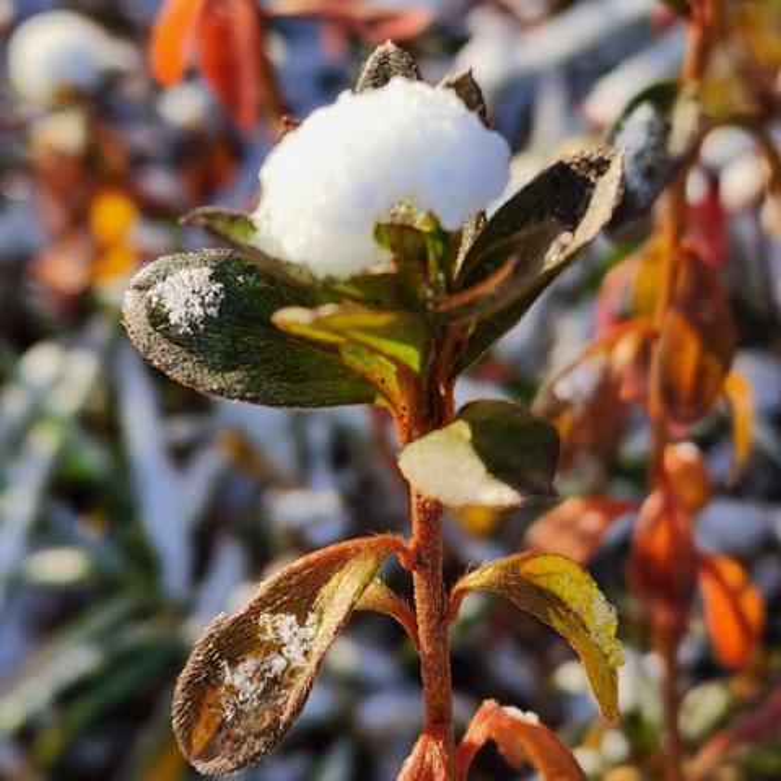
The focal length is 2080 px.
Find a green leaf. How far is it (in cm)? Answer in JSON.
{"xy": [231, 334], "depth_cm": 18.6}
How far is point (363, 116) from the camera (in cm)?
17.4
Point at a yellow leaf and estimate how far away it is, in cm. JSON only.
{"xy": [558, 610], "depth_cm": 18.7}
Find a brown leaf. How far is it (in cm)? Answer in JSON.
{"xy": [269, 656], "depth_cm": 18.5}
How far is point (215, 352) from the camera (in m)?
0.19
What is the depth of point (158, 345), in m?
0.19
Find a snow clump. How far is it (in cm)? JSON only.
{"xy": [373, 174], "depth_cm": 16.9}
